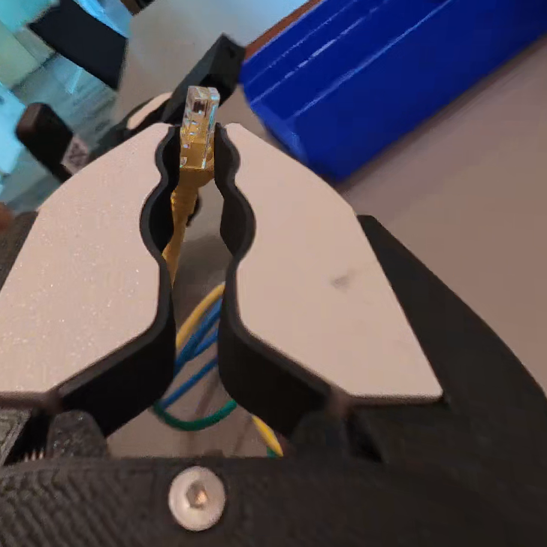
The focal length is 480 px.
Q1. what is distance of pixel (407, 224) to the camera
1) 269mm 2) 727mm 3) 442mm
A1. 3)

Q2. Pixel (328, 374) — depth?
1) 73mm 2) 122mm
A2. 1)

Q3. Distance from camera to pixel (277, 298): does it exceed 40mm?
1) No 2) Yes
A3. 2)

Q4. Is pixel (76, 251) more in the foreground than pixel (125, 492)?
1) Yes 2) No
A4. 2)

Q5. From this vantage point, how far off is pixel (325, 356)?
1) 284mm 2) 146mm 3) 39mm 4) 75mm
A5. 4)

